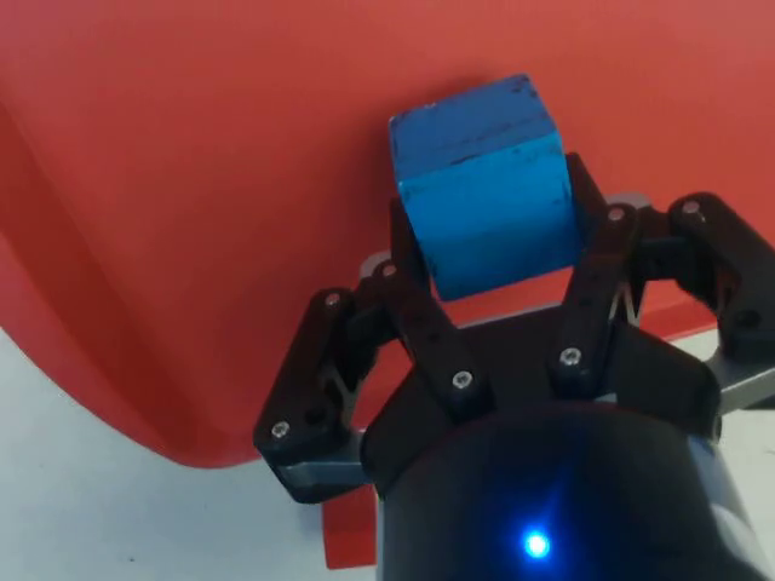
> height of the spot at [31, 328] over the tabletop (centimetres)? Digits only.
2.8
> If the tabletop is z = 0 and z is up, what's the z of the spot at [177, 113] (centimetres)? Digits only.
0.0
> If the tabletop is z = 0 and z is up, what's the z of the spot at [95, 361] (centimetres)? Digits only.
2.5
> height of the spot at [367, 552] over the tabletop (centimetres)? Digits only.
3.1
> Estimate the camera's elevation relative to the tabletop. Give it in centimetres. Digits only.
27.2
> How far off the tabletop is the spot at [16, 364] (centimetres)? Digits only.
0.0
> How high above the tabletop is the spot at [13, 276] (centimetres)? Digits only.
2.8
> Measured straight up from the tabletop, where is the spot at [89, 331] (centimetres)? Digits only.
2.1
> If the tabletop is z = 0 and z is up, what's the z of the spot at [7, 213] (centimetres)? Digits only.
2.1
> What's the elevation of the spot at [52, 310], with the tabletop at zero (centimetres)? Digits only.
2.7
